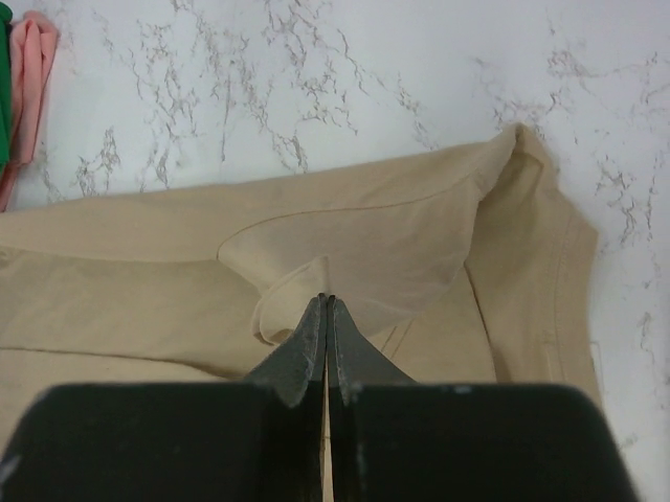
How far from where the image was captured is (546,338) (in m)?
0.255

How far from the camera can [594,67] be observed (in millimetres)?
266

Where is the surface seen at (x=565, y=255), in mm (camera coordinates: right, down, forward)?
(147, 2, 257)

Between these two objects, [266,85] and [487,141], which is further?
[266,85]

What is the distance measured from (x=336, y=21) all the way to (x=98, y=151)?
11.23 inches

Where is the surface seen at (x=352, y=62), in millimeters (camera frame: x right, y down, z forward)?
(16, -156, 336)

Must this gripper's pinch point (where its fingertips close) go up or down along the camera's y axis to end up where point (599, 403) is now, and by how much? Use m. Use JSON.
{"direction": "down", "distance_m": 0.069}

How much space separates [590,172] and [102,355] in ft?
1.447

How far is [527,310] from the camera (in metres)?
0.261

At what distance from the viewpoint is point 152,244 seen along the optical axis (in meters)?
0.378

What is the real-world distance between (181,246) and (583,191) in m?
0.316

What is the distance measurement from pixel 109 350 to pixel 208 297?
127 mm

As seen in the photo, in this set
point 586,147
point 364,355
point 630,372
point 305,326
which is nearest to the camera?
point 364,355

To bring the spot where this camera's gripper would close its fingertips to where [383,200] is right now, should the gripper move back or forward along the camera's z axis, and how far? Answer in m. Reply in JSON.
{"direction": "forward", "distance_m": 0.153}

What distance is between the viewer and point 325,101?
0.340m

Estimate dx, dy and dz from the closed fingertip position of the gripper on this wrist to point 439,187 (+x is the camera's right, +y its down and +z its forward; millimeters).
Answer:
(76, -66, 136)

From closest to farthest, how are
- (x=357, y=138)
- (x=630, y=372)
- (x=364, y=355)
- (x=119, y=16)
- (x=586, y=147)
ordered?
(x=364, y=355) → (x=630, y=372) → (x=586, y=147) → (x=357, y=138) → (x=119, y=16)

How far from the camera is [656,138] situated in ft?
0.813

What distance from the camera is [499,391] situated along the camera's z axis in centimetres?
3.3

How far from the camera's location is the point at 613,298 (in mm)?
245

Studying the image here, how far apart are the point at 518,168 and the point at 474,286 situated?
84 millimetres

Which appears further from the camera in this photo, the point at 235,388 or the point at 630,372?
the point at 630,372

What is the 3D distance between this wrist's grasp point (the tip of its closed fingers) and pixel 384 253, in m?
0.149

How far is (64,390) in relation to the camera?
1.34 inches

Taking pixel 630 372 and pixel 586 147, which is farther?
pixel 586 147

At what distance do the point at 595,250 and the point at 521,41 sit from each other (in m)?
0.155

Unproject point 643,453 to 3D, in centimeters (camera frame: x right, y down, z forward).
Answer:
(17.5, 11.4, 22.9)
